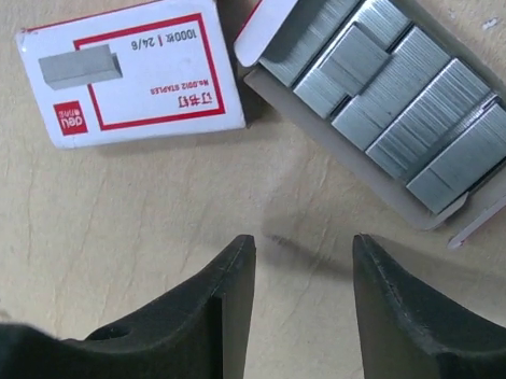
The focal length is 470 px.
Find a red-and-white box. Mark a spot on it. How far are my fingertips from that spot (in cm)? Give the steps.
Where the fingertips would meet: pixel (304, 245), depth ≈ 15.0 cm
Red-and-white box: pixel (168, 95), depth ≈ 13.2 cm
Forward = object depth - fingertip depth = 13.2 - 15.0 = -1.8 cm
Right of the fingertips ≈ -3.8 cm
Down from the fingertips ≈ -4.4 cm
Total distance = √(forward² + right² + down²) = √((-1.8)² + (-3.8)² + (-4.4)²) = 6.1 cm
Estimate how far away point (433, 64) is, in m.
0.118
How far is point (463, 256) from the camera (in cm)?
14.4
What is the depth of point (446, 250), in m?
0.145
